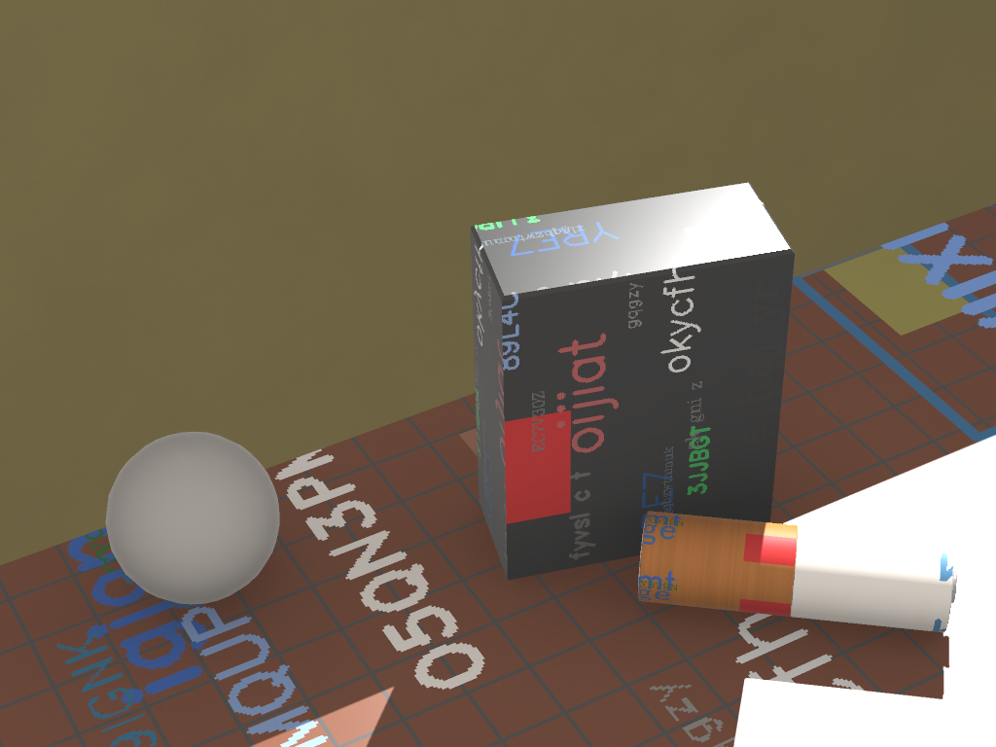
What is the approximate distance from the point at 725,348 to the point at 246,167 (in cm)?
26.9

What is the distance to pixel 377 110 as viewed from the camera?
685 mm

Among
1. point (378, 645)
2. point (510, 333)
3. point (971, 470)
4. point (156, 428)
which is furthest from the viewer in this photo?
point (156, 428)

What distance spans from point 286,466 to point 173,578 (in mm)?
66

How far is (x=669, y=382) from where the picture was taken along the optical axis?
1.473ft

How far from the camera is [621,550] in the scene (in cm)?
47.8

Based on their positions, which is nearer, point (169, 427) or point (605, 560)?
point (605, 560)

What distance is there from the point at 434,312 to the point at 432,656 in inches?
12.03

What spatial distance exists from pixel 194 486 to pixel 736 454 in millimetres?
125

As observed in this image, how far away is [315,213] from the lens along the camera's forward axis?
0.697 m

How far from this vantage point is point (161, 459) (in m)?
0.452

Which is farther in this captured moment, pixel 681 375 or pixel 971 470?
pixel 971 470

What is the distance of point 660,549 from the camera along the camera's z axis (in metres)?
0.456

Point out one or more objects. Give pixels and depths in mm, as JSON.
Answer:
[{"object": "battery", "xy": [798, 571], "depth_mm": 451}]

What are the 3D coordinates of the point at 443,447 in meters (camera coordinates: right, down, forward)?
(-0.014, 0.019, 0.514)

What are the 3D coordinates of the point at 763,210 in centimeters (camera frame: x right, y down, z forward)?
(5.9, -3.6, 44.6)

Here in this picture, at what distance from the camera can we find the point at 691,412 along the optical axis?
0.456 metres

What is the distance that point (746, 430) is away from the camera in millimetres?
464
